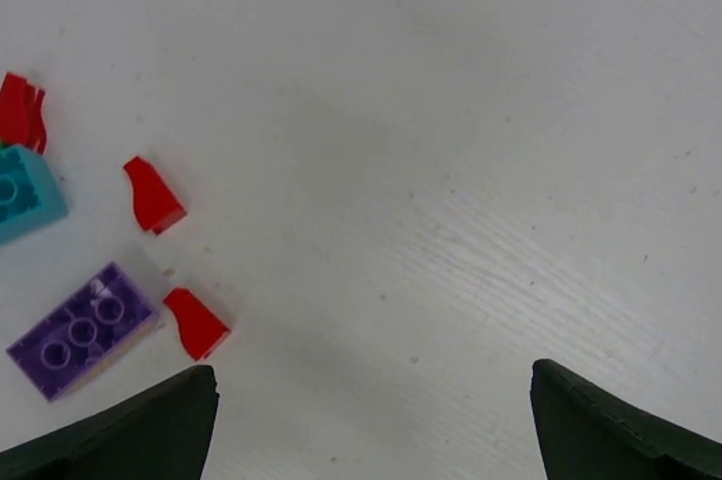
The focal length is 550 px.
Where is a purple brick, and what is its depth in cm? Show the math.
Position in the image: (83, 334)
Edge pixels: (30, 379), (136, 290)
Span in pixels = sqrt((136 - 30)**2 + (379 - 290)**2) = 138 px
Actual span ~ 6.2 cm
Distance from the camera = focal length * actual span / span in pixels = 550 * 6.2 / 138 = 24.7 cm
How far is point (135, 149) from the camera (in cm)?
26.9
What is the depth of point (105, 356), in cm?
24.8
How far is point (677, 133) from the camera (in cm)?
28.0
